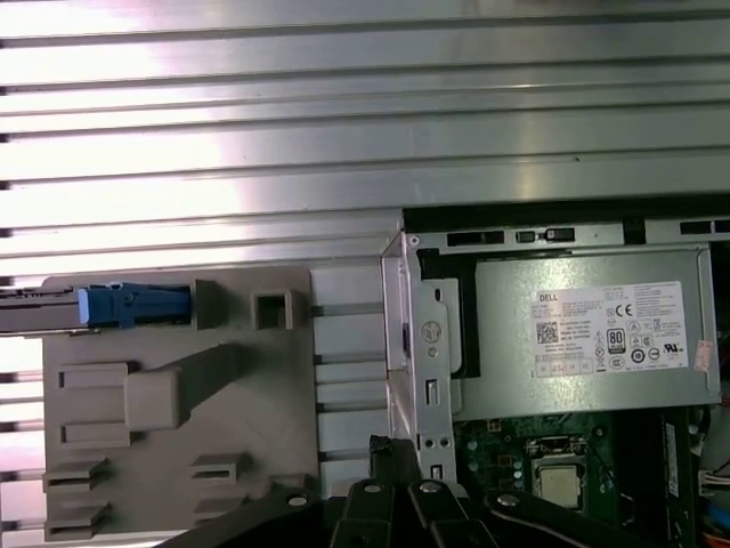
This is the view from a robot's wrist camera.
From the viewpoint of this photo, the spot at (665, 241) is 21 centimetres away.
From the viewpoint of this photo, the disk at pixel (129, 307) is 24 centimetres away.
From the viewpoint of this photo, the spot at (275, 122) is 38 centimetres away.
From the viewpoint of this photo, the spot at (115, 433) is 35 centimetres away.
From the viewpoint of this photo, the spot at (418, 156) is 38 centimetres away.
